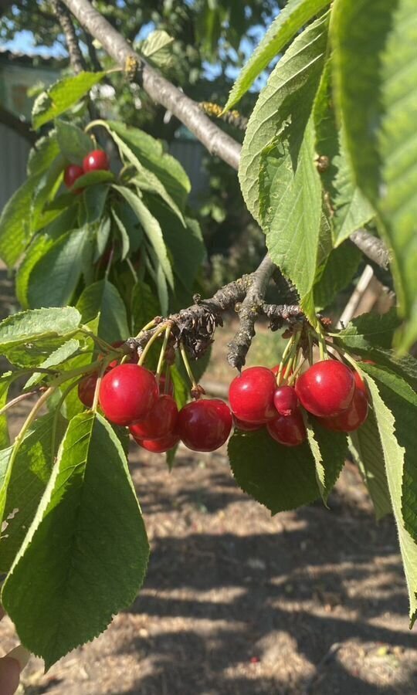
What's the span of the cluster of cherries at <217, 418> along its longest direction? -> about 10.2 cm
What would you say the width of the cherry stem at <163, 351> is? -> about 0.2 cm
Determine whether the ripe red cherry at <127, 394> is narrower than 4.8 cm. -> yes
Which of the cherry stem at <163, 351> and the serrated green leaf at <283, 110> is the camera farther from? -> the cherry stem
